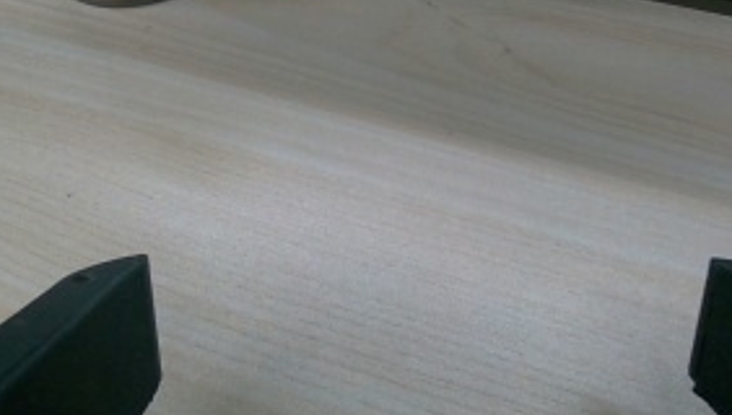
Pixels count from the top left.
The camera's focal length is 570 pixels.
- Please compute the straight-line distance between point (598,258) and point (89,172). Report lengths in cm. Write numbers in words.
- Sixteen centimetres.
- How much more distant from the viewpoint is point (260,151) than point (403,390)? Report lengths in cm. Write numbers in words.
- Five centimetres.
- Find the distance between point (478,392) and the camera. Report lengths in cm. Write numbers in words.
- Fourteen centimetres.
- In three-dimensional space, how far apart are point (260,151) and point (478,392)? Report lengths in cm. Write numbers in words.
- Eleven centimetres.
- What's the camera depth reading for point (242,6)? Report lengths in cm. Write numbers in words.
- Twenty-four centimetres.
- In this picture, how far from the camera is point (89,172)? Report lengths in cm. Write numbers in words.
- Nineteen centimetres.
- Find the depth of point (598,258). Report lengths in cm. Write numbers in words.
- Sixteen centimetres.
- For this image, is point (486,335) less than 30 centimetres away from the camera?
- Yes.
